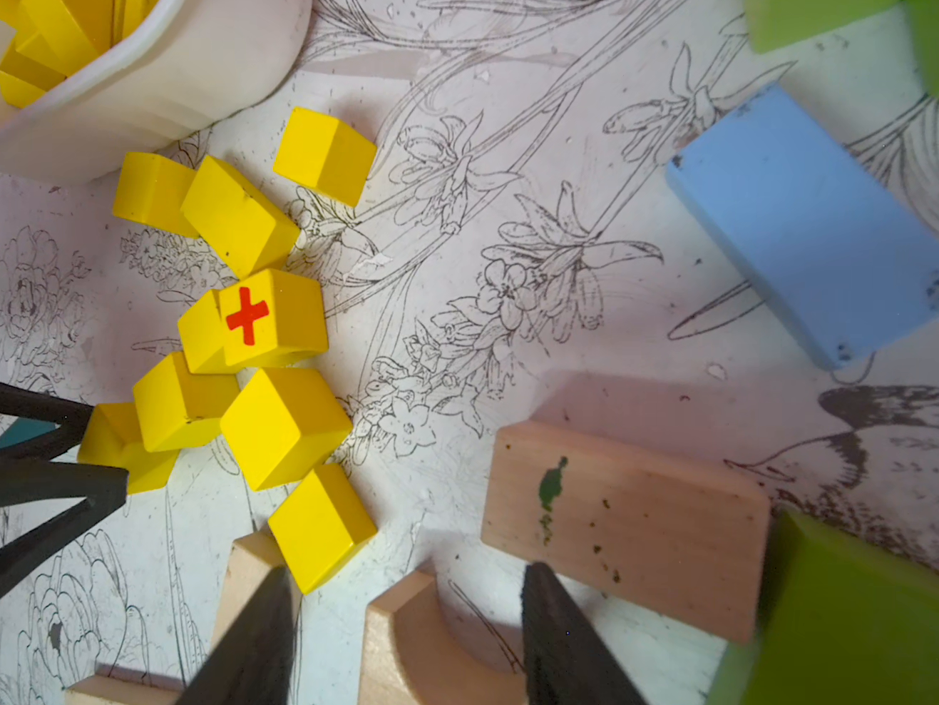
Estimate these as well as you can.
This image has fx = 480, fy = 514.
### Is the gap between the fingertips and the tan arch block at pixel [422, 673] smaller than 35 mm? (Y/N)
N

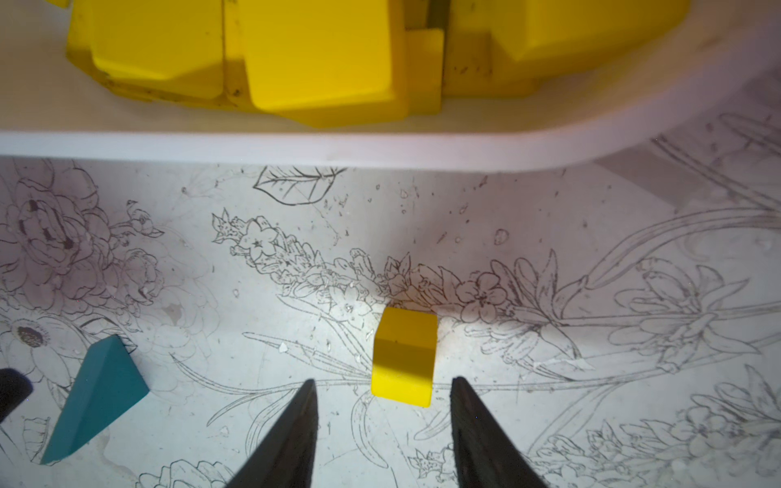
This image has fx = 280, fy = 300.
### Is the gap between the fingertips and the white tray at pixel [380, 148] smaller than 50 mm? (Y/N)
N

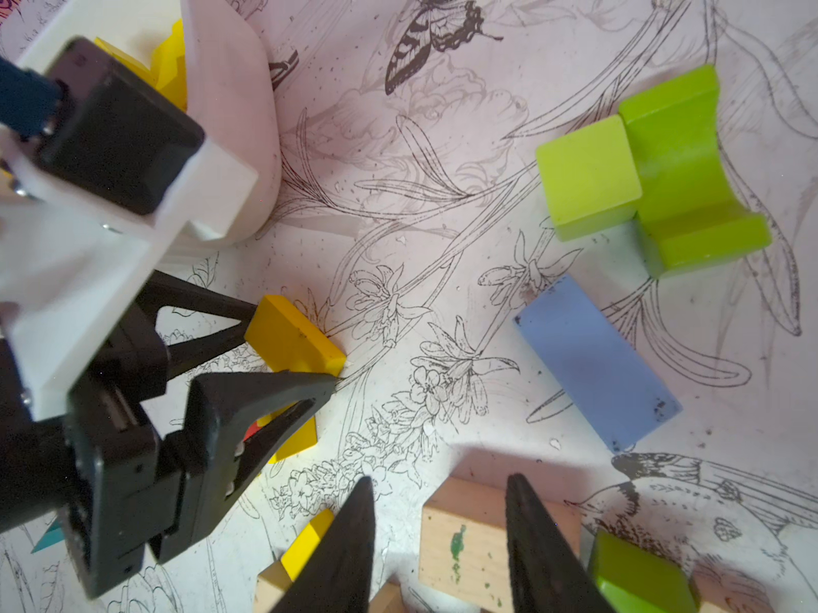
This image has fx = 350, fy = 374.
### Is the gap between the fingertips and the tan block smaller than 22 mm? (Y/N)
N

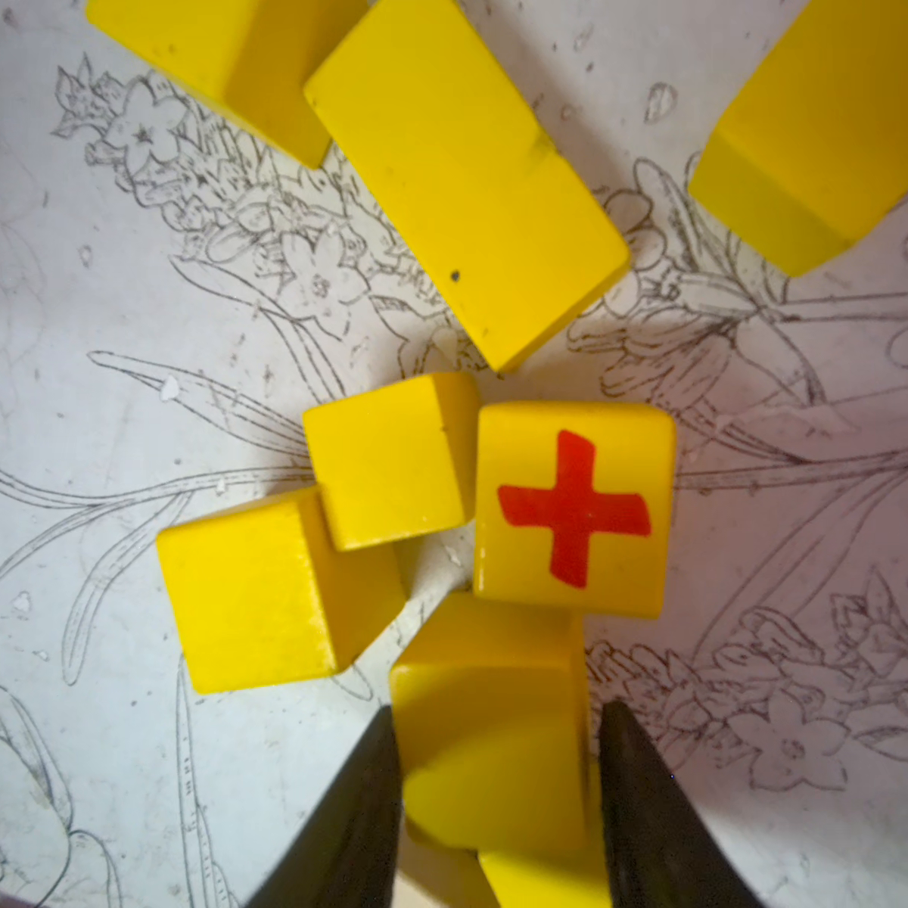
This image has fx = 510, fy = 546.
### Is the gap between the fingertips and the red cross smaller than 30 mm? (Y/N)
N

